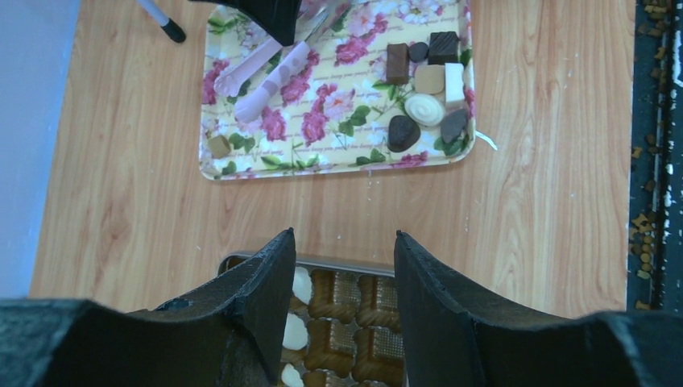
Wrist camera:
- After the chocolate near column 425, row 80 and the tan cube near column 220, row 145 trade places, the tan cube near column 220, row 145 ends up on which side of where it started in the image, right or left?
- right
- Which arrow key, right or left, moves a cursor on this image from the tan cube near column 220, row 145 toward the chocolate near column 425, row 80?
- right
